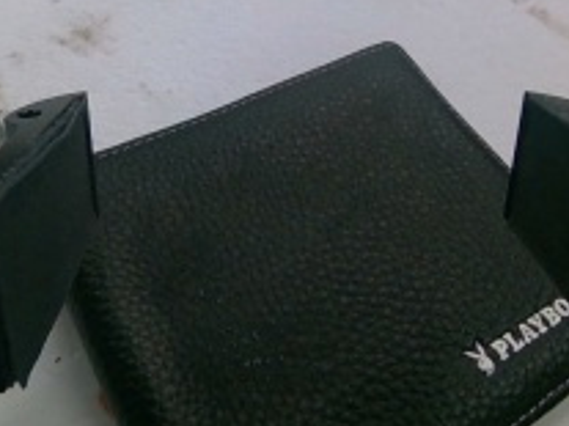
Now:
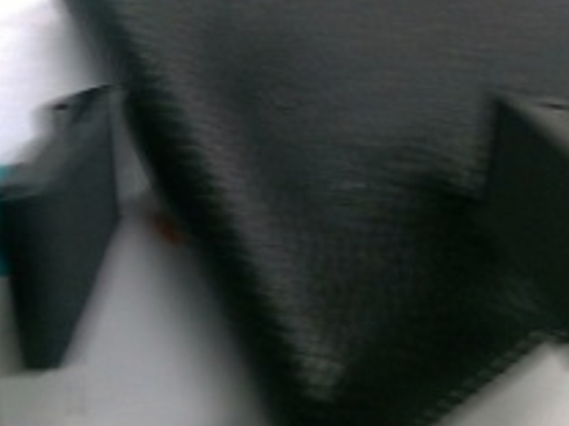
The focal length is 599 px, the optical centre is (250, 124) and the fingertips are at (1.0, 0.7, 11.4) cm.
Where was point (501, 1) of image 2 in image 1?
[389, 183]
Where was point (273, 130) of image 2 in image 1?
[187, 319]
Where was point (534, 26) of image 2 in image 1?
[418, 203]
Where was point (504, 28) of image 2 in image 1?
[391, 208]
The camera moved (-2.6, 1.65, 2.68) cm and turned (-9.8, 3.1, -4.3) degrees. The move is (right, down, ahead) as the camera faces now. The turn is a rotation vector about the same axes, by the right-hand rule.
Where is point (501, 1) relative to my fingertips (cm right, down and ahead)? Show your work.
In image 1: (389, 183)
Lens distortion: small
Corrected for the turn = (389, 183) rotated by (9.8, -3.1, 4.3) degrees = (354, 89)
Shift in x = 354 − 501 = -147 px
Pixels from centre = 354 − 250 = 104 px
Depth = (focal length × move right − pixels from centre × move ahead) ÷ shift = (599 × (-2.6) − 104 × 2.68) ÷ (-147) = (-1557.4 − 278.72) ÷ (-147) = -1836.12 ÷ (-147) = 12.5 cm
Right of the camera = (x − centre x) × depth ÷ focal length = (501 − 250) × 12.5 ÷ 599 = 5.2 cm
Down from the camera = (y − centre y) × depth ÷ focal length = (1 − 124) × 12.5 ÷ 599 = -2.6 cm
Offset = (right, down, depth) − fingertips = (5.2, -2.6, 12.5) − (1.0, 0.7, 11.4) = (4.2, -3.3, 1.1) cm
Would the fingertips close on that exact spot? no
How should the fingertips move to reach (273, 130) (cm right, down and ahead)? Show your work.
In image 1: (187, 319)
Lens distortion: small
Corrected for the turn = (187, 319) rotated by (9.8, -3.1, 4.3) degrees = (147, 206)
Shift in x = 147 − 273 = -126 px
Pixels from centre = 147 − 250 = -103 px
Depth = (focal length × move right − pixels from centre × move ahead) ÷ shift = (599 × (-2.6) − (-103) × 2.68) ÷ (-126) = (-1557.4 − (-276.04)) ÷ (-126) = -1281.36 ÷ (-126) = 10.2 cm
Right of the camera = (x − centre x) × depth ÷ focal length = (273 − 250) × 10.2 ÷ 599 = 0.4 cm
Down from the camera = (y − centre y) × depth ÷ focal length = (130 − 124) × 10.2 ÷ 599 = 0.1 cm
Offset = (right, down, depth) − fingertips = (0.4, 0.1, 10.2) − (1.0, 0.7, 11.4) = (-0.6, -0.6, -1.2) cm
Would the fingertips close on that exact spot? yes
